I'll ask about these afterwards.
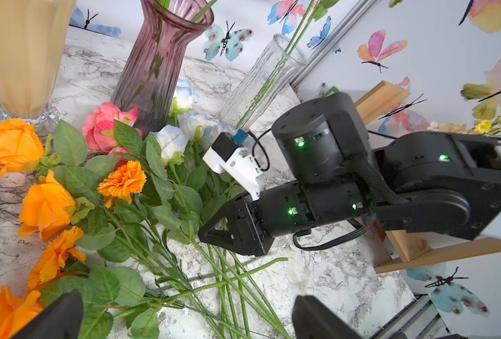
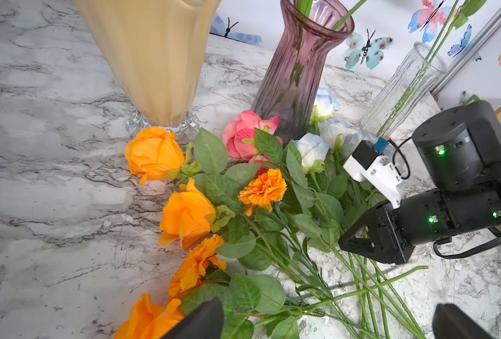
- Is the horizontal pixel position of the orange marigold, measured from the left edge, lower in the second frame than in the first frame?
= no
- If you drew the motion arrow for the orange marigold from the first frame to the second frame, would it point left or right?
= right
